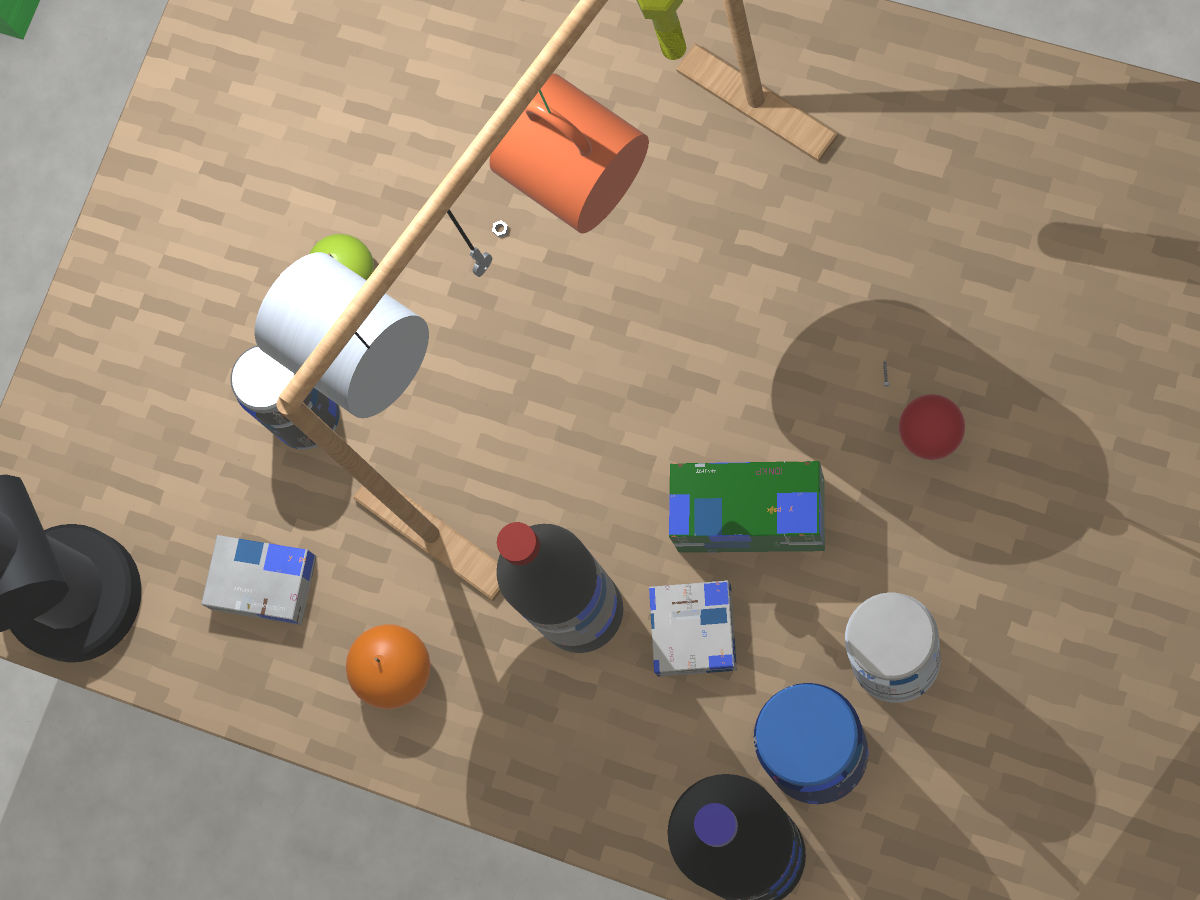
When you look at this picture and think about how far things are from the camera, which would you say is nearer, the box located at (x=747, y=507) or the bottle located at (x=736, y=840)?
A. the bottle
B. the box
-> A.
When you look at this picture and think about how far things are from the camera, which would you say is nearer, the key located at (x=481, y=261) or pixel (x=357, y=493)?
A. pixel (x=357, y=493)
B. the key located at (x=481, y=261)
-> B.
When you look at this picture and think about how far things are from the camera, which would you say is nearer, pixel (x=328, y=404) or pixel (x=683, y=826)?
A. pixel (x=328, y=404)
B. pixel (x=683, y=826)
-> B.
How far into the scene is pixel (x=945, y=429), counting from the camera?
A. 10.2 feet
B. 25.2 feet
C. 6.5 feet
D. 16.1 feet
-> C.
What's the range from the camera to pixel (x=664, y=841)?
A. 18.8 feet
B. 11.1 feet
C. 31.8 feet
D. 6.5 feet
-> D.
